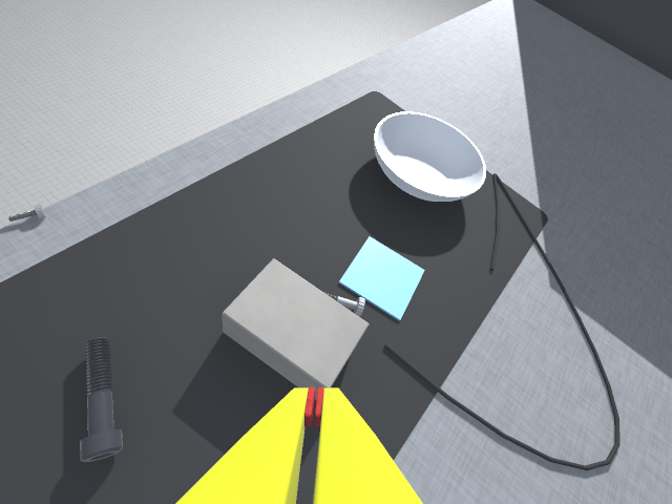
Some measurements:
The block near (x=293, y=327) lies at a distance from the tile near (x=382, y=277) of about 0.101 m.
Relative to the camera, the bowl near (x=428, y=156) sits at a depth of 0.399 m.
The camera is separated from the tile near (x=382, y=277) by 0.299 m.
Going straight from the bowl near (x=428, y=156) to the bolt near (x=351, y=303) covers 0.212 m.
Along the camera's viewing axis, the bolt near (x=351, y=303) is 0.271 m out.
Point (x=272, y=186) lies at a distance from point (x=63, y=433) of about 0.222 m.
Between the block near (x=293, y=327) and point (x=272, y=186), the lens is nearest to the block near (x=293, y=327).
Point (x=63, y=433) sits 0.197 m from the camera.
